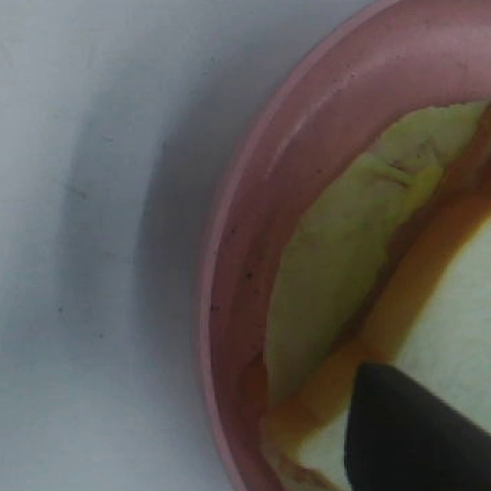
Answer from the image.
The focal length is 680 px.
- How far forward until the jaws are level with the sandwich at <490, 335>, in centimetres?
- 6.4 cm
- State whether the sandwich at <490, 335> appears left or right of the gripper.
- Right
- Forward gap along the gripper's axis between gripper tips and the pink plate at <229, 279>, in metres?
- 0.095 m
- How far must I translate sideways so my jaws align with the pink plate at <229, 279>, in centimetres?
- Right: 2.5 cm
